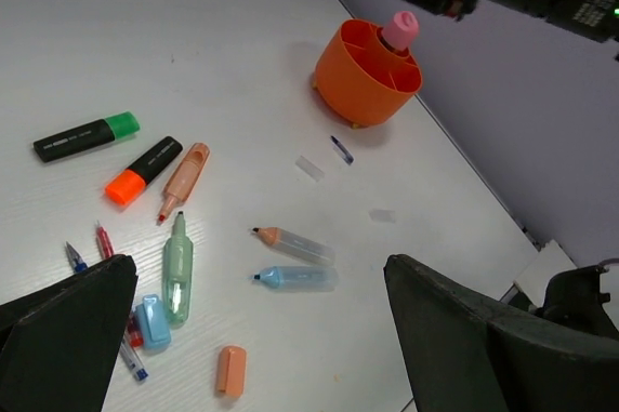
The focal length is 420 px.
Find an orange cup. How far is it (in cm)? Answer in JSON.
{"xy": [369, 64], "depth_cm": 60.0}
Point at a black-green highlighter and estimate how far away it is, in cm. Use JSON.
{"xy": [87, 137], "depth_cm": 41.5}
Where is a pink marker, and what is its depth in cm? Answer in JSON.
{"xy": [399, 29], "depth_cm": 56.6}
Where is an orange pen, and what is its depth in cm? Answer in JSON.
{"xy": [184, 180], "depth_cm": 44.5}
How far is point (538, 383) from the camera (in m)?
0.07
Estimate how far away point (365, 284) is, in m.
0.51
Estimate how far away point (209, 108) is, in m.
0.53
